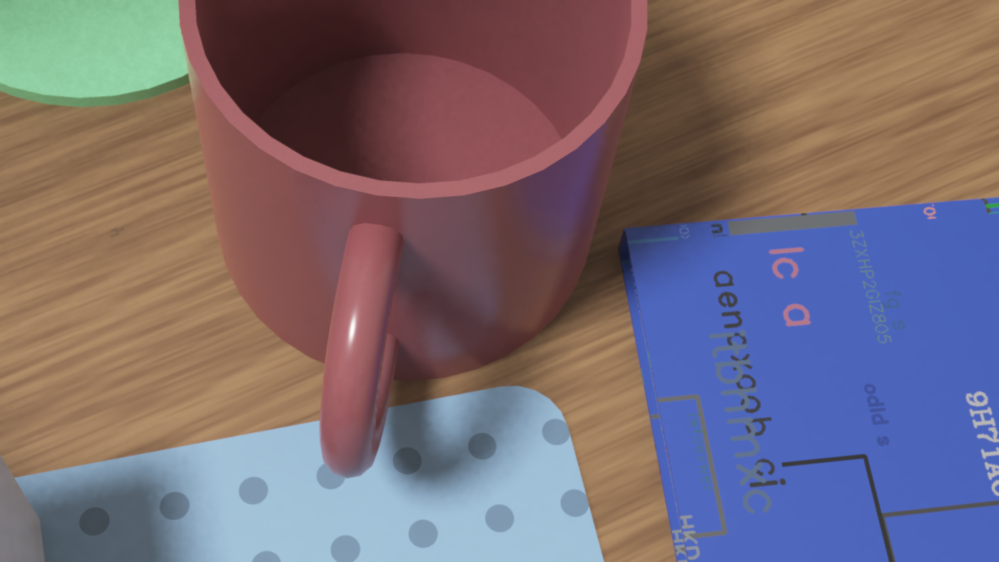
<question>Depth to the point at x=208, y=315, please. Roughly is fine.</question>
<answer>The depth at the point at x=208, y=315 is 34 cm.</answer>
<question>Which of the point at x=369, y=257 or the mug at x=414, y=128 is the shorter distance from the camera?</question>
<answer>Of the mug at x=414, y=128 and the point at x=369, y=257, the one nearer the lens is the point at x=369, y=257.</answer>
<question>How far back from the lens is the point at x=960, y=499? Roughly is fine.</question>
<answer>In this image, the depth of the point at x=960, y=499 is roughly 33 cm.</answer>
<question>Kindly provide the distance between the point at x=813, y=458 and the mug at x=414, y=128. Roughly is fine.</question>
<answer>The distance from the point at x=813, y=458 to the mug at x=414, y=128 is 12 cm.</answer>
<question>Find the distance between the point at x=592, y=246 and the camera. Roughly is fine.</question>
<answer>In this image, the depth of the point at x=592, y=246 is roughly 36 cm.</answer>
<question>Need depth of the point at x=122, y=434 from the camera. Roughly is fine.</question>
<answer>In this image, the depth of the point at x=122, y=434 is roughly 33 cm.</answer>
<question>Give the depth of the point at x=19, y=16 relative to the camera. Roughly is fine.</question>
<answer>From the viewpoint of this photo, the point at x=19, y=16 is 37 cm away.</answer>
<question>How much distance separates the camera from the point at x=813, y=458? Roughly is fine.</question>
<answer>Looking through the camera, the point at x=813, y=458 is about 33 cm away.</answer>
